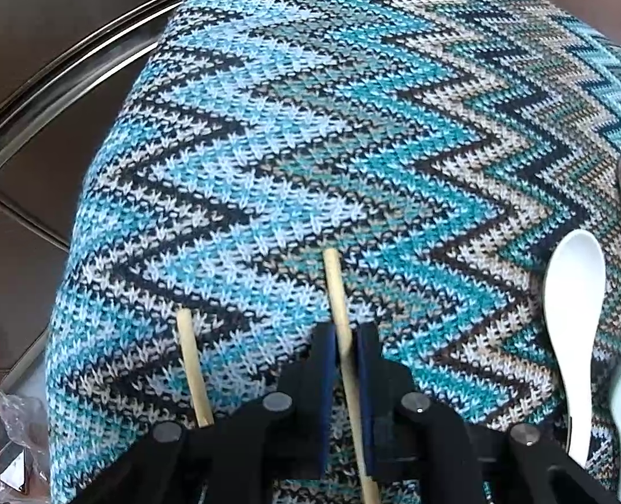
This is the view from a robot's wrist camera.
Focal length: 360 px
- camera distance difference the surface at (347, 13) vs the surface at (106, 317): 5.3 cm
- distance from the bamboo chopstick near (335, 279) to the zigzag knit cloth near (294, 110): 7.3 cm
- the bamboo chopstick near (335, 279) depth value: 12.7 cm
- the zigzag knit cloth near (294, 110) observed depth: 14.4 cm
- camera depth of the surface at (287, 96): 14.5 cm
